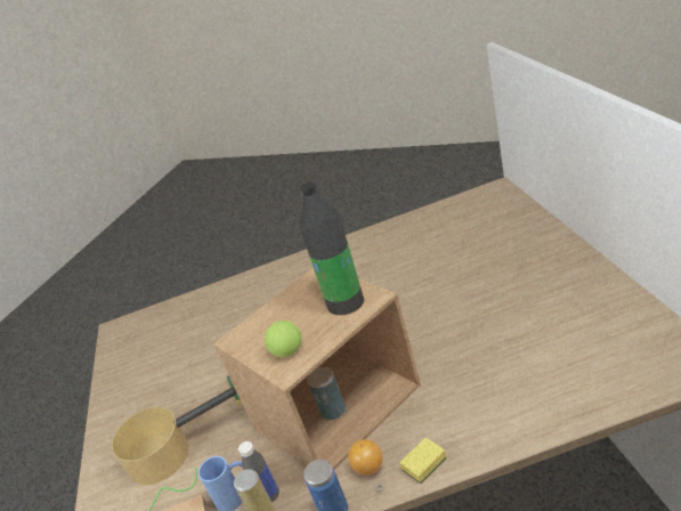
[request] Is the sponge @ (423, 460) out past 11 feet from the camera? True or false?
[reply] false
[request] What's the distance from my viewpoint to the jar @ (325, 491)? Use a full sentence.
[reply] The z-distance from the camera to the jar @ (325, 491) is 4.2 feet.
[request] Can you tell how far the point at (609, 493) is from the camera? Tell me briefly.
[reply] The scene depth at the point at (609, 493) is 6.9 feet.
